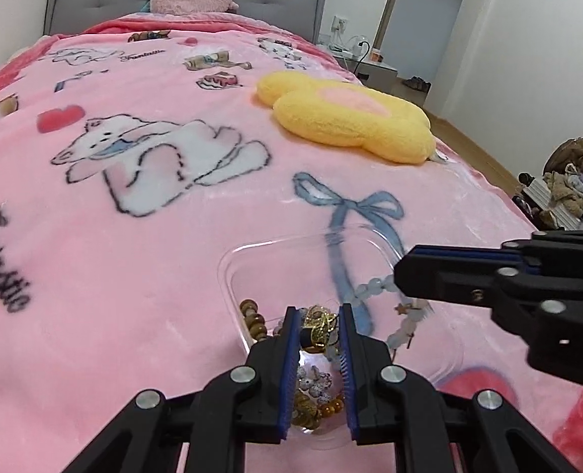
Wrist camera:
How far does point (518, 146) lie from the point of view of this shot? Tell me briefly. 1674 millimetres.
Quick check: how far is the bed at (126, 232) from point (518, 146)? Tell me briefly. Around 2327 millimetres, point to point.
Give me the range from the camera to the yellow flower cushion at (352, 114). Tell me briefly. 414 millimetres or so.
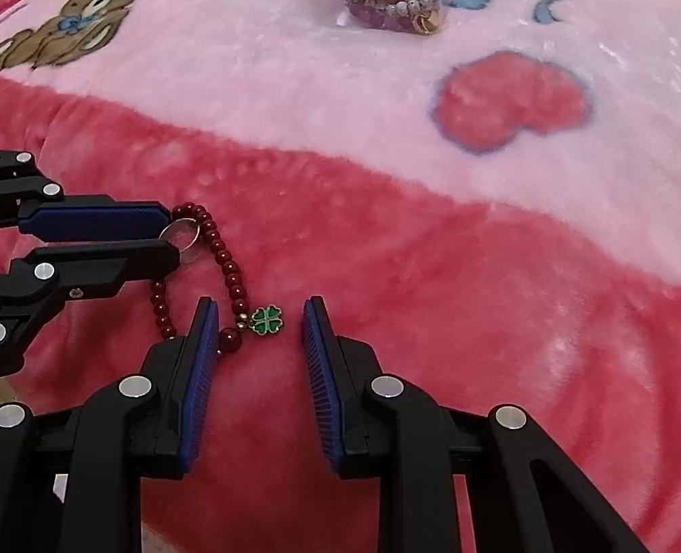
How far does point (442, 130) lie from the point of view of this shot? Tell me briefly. 166 millimetres.
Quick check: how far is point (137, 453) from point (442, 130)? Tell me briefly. Around 159 millimetres, point to point.
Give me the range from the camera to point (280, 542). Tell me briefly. 108 millimetres or so.
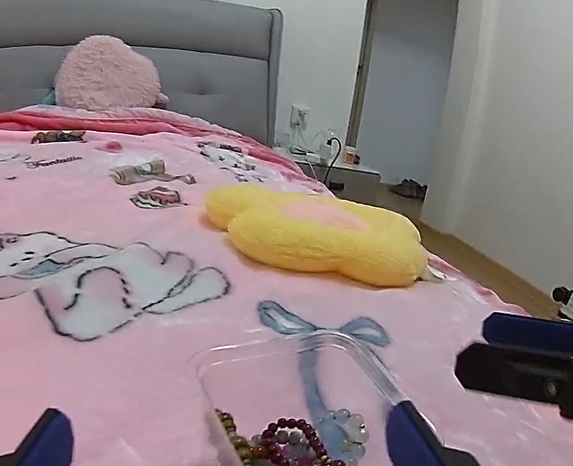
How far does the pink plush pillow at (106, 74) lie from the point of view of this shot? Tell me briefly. 1436 millimetres.
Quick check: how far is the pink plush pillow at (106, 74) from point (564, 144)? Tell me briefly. Around 2167 millimetres, point to point.
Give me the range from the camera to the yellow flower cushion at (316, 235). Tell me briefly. 513 millimetres or so.
